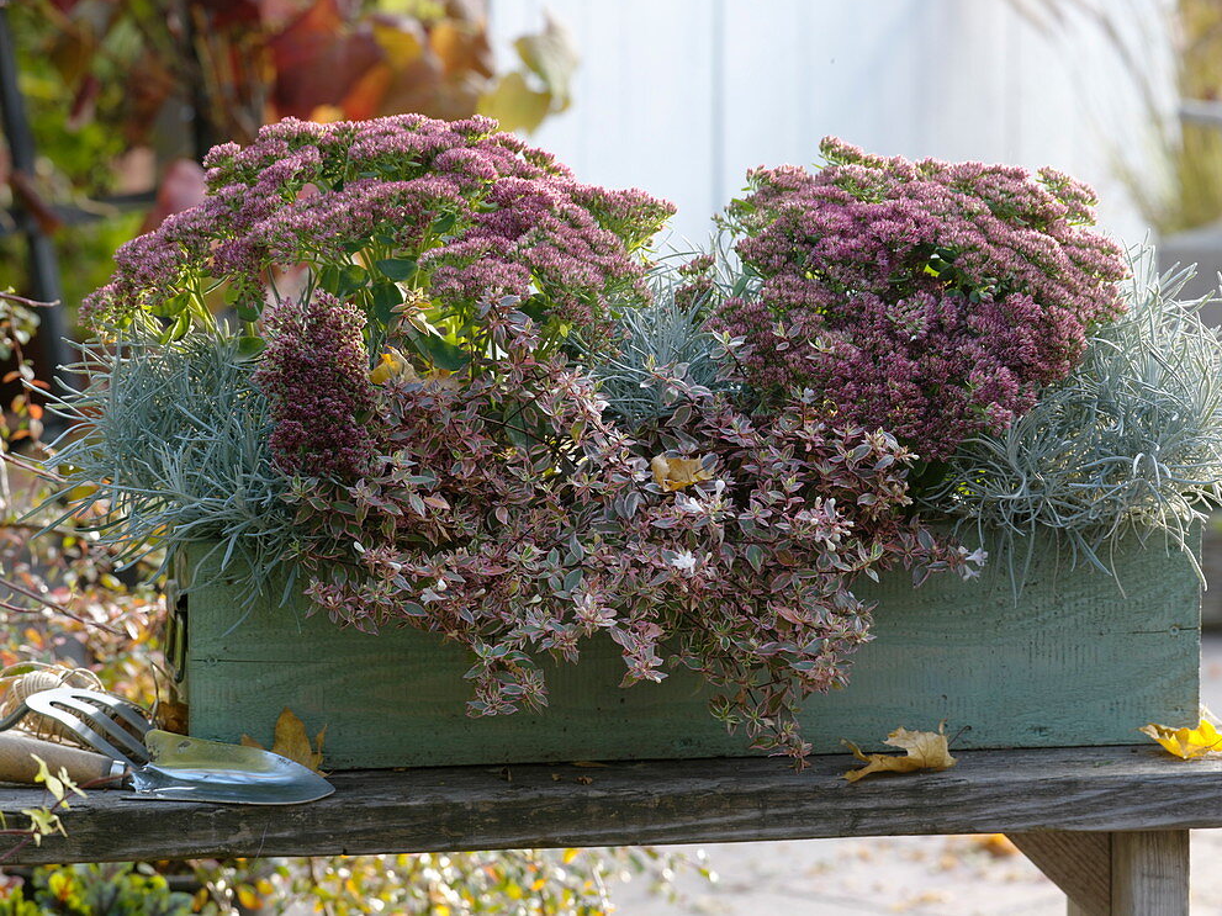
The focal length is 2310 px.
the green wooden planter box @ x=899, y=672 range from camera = 54in
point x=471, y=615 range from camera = 50in
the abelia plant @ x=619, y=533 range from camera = 51in
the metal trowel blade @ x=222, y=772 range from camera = 51in
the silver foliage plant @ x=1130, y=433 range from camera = 54in
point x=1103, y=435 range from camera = 54in
